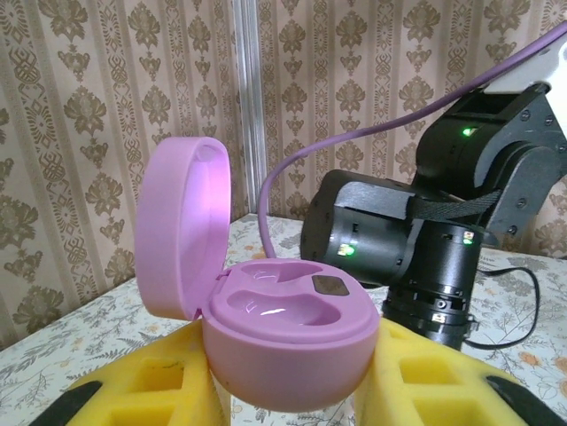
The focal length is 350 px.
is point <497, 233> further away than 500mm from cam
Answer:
no
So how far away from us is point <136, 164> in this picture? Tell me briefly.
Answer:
Looks like 628mm.
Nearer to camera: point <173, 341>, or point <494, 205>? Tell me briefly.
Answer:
point <173, 341>
